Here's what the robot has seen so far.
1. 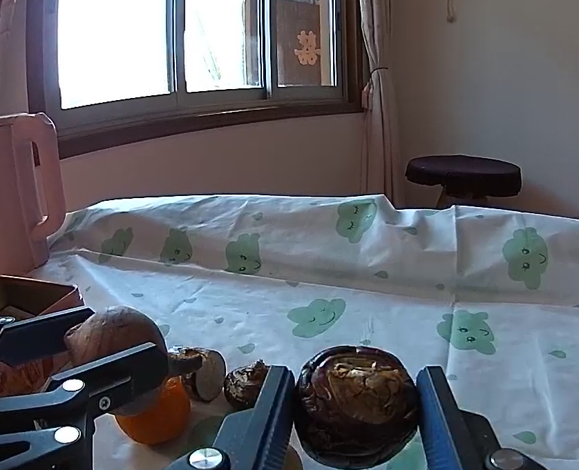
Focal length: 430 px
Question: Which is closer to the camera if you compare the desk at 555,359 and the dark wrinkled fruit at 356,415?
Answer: the dark wrinkled fruit

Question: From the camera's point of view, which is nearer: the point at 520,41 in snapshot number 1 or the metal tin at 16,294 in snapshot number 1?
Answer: the metal tin at 16,294 in snapshot number 1

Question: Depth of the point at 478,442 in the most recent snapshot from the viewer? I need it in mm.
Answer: 74 millimetres

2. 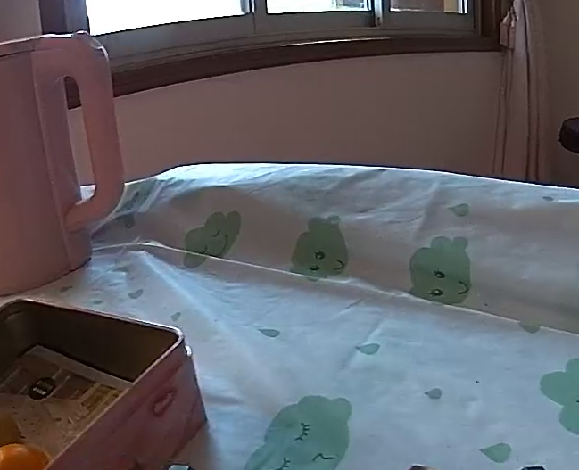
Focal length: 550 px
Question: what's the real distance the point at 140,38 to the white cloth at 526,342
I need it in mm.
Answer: 1226 millimetres

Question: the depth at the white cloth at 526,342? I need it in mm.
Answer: 294 millimetres

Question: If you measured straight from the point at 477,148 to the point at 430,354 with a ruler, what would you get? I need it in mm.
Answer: 2042 millimetres

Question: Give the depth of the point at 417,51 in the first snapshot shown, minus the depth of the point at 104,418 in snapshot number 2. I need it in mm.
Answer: 2148 millimetres

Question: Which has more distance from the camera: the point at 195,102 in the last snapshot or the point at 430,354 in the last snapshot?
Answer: the point at 195,102 in the last snapshot

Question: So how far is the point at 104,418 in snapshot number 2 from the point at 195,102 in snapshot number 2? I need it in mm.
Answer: 1224 millimetres

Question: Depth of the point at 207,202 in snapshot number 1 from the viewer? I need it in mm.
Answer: 512 millimetres

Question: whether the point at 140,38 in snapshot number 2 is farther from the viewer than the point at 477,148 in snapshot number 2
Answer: no

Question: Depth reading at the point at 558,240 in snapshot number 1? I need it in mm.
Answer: 342 millimetres

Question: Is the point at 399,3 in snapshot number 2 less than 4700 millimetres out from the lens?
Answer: yes

